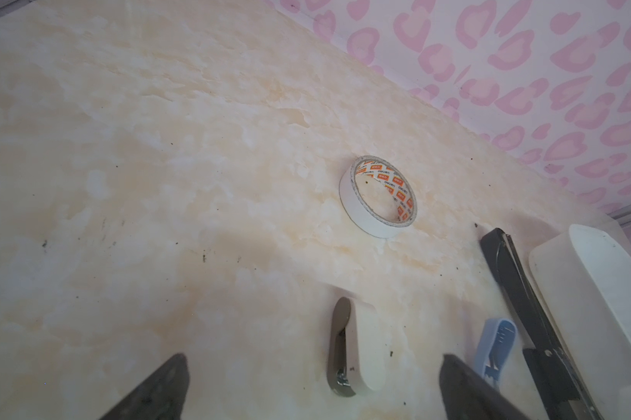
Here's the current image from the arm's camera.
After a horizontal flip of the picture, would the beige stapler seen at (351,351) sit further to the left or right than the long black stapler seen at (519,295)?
right

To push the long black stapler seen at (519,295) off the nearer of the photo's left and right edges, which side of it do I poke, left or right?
left

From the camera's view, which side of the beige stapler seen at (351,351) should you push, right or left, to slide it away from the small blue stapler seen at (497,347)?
right

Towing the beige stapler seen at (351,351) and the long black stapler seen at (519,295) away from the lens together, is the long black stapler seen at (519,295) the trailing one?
no

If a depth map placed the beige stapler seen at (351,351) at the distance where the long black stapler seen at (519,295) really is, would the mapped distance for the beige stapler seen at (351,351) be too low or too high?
too high

